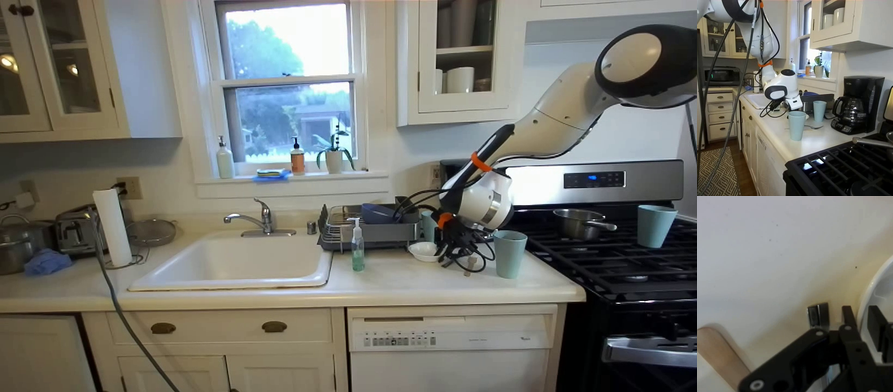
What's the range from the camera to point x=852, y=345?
9.7 cm
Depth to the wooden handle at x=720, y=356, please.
14.4 cm
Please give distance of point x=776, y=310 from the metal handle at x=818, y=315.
3.6 cm
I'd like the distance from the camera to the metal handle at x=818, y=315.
16.6 cm
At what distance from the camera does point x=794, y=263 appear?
14.9 cm
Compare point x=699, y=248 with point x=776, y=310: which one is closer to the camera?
point x=699, y=248
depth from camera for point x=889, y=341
11.2 cm
